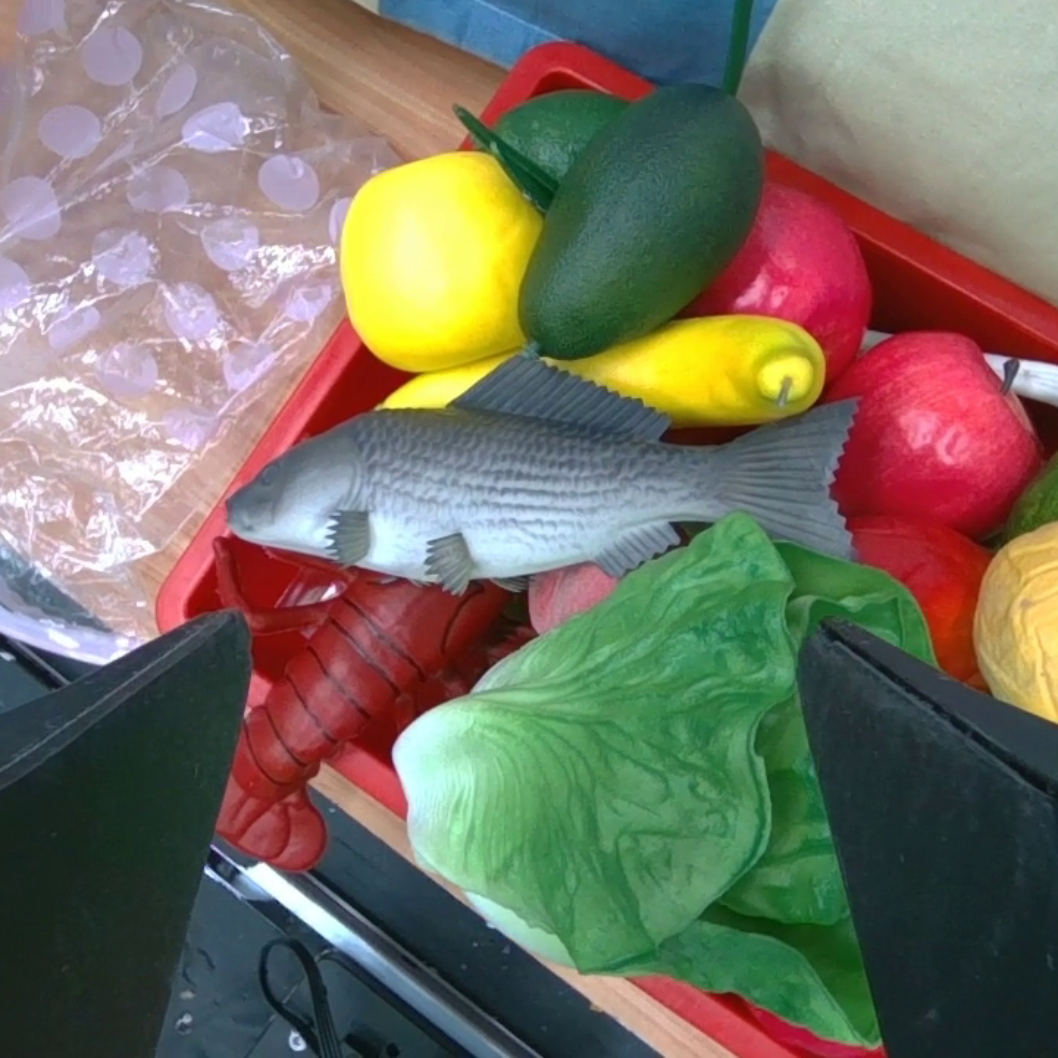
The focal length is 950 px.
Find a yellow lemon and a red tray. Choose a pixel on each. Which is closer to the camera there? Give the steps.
Yellow lemon: at (438, 218), depth ≈ 31.1 cm
Red tray: at (941, 291), depth ≈ 36.1 cm
Compare the depths: 31.1 < 36.1
Closer: yellow lemon
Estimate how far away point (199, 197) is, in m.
0.42
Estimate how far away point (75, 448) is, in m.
0.44
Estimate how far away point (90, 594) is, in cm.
44.1
